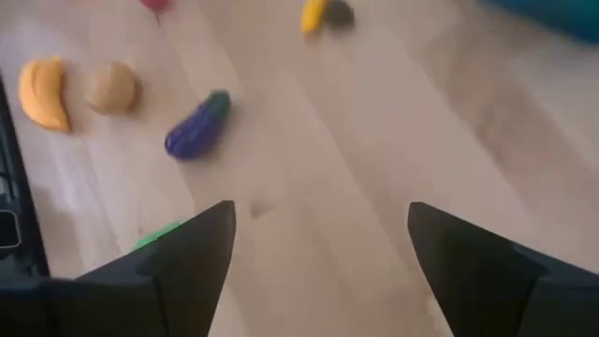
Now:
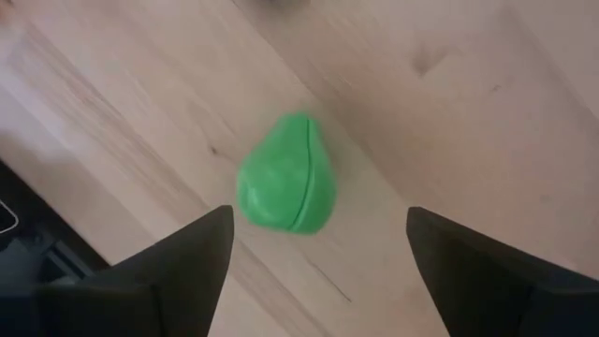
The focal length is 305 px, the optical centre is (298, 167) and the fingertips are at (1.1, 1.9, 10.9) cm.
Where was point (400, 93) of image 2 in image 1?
[241, 224]
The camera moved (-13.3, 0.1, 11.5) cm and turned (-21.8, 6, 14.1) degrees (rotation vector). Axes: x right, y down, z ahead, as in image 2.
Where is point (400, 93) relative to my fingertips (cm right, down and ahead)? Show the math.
In image 1: (241, 224)
Lens distortion: small
Corrected for the turn = (241, 224) rotated by (21.8, -6, -14.1) degrees = (209, 124)
Shift in x = 209 − 400 = -191 px
Pixels from centre = 209 − 298 = -89 px
Depth = (focal length × move right − pixels from centre × move ahead) ÷ shift = (305 × (-13.3) − (-89) × 11.5) ÷ (-191) = (-4056.5 − (-1023.5)) ÷ (-191) = -3033 ÷ (-191) = 15.9 cm
Right of the camera = (x − centre x) × depth ÷ focal length = (400 − 298) × 15.9 ÷ 305 = 5.3 cm
Down from the camera = (y − centre y) × depth ÷ focal length = (93 − 167) × 15.9 ÷ 305 = -3.9 cm
Offset = (right, down, depth) − fingertips = (5.3, -3.9, 15.9) − (1.1, 1.9, 10.9) = (4.2, -5.8, 5.0) cm
Would closing now pinch that exact spot? no
